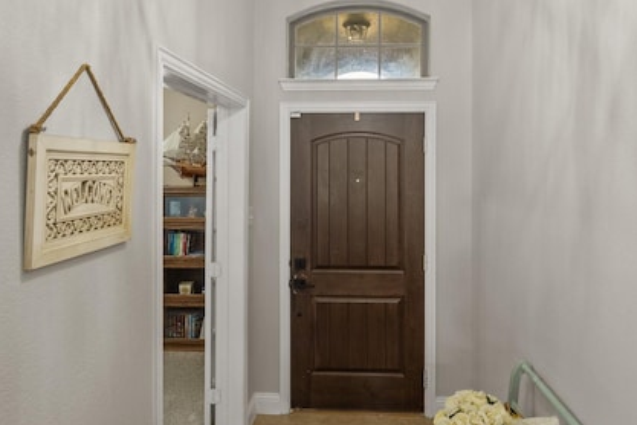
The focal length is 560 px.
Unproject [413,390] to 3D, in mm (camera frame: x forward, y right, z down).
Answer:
(3745, 629, 1171)

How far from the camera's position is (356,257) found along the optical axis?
12.2 feet

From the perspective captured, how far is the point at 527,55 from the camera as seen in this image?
2.29m

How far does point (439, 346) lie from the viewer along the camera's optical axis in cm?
370

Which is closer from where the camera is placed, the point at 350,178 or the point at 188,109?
the point at 350,178

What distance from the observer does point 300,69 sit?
377cm

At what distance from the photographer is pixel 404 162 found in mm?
3632

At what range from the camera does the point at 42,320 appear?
4.50ft

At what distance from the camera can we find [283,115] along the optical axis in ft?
12.0

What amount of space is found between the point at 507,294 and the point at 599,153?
48.6 inches

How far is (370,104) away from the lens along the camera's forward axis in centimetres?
360

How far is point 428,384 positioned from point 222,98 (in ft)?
7.36

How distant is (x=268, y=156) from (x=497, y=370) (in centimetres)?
189

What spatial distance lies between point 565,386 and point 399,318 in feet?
6.19

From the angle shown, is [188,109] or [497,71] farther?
[188,109]

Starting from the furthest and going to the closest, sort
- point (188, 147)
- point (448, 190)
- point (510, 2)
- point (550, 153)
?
point (188, 147) → point (448, 190) → point (510, 2) → point (550, 153)

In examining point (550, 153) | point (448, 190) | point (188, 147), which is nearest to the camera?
point (550, 153)

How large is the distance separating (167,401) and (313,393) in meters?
1.05

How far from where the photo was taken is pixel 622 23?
1395mm

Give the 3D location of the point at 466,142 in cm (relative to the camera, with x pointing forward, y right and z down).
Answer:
(358, 97, -45)

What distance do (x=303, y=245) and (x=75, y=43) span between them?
2417 mm

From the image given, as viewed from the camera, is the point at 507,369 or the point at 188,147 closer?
the point at 507,369

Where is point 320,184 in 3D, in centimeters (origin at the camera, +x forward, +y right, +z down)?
(369, 1, -19)
